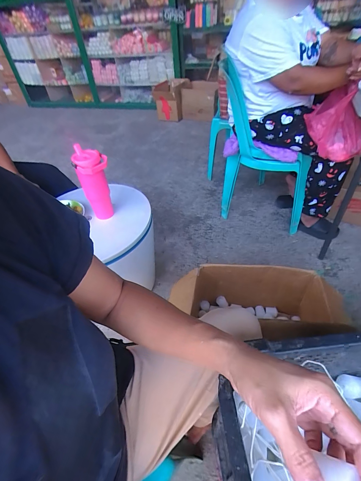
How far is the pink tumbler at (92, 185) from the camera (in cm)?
90.6
